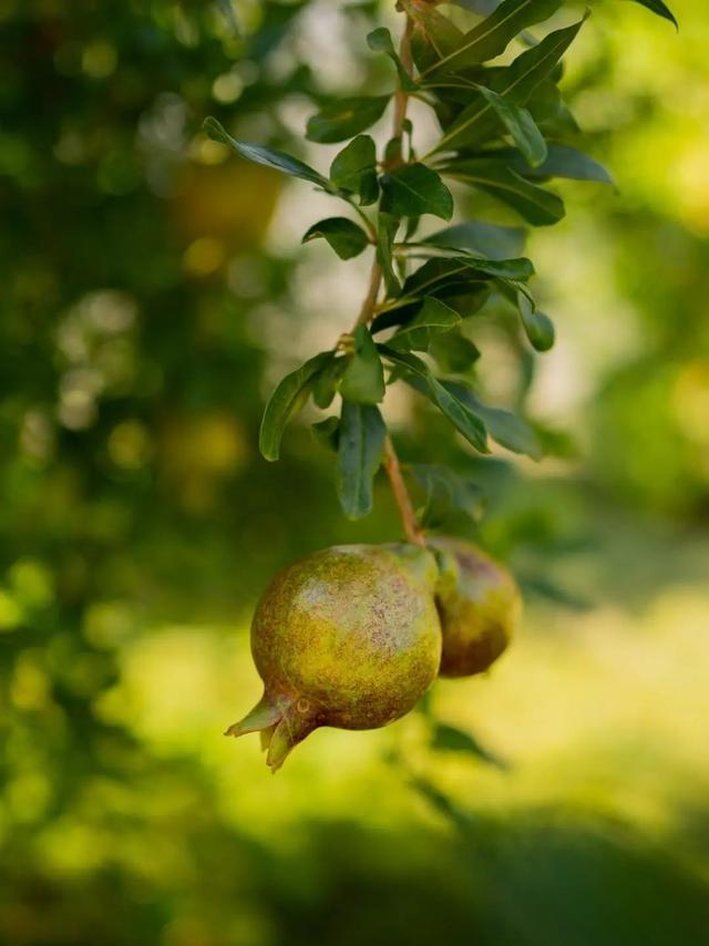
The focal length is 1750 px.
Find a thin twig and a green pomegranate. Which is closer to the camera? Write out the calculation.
Thin twig: at (372, 302), depth: about 59.8 cm
Green pomegranate: at (343, 643), depth: about 54.3 cm
Depths: 54.3 < 59.8
Closer to the camera: green pomegranate
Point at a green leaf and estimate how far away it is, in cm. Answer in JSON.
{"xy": [510, 89], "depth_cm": 58.1}
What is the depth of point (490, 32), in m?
0.577
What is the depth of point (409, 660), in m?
0.548
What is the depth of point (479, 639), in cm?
62.5
